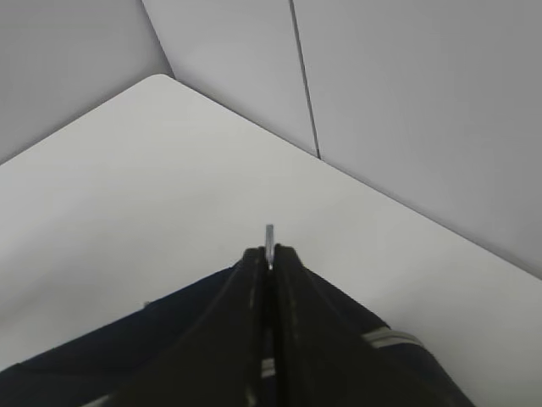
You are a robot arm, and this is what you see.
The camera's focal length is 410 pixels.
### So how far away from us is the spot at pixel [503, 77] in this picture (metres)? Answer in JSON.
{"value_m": 0.260}

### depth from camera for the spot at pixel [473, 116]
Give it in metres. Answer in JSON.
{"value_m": 0.294}

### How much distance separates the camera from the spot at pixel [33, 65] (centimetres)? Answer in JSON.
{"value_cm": 63.3}

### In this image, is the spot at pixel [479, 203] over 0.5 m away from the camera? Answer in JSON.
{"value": false}

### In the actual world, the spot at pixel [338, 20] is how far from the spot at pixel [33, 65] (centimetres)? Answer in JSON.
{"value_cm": 50.9}

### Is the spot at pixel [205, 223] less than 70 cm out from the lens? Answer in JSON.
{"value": true}

